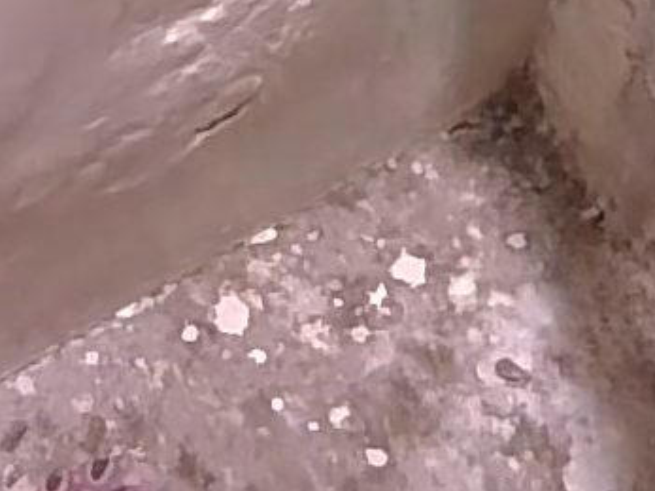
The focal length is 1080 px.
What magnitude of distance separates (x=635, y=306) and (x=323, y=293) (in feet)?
0.68

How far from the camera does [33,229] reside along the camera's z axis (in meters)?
0.56

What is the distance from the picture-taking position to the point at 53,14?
0.45 m

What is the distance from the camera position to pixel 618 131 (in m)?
0.70

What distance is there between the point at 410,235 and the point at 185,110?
0.824 feet

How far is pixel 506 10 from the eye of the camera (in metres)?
0.68

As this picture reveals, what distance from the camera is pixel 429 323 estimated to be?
73.0 centimetres

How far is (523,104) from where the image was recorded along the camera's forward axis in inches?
30.63

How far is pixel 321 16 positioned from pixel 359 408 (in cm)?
26.8

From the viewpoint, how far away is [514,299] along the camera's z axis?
2.439 feet

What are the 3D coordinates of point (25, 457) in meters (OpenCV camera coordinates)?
(-0.194, 0.136, 0.668)

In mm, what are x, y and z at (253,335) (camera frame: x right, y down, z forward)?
(-50, 61, 720)

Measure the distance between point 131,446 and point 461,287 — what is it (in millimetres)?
247

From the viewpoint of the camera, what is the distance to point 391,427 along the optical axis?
2.294ft

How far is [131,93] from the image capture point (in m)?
0.52

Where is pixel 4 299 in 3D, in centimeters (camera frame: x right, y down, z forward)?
(-18.4, 3.0, 60.1)

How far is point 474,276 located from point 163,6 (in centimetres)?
33.4
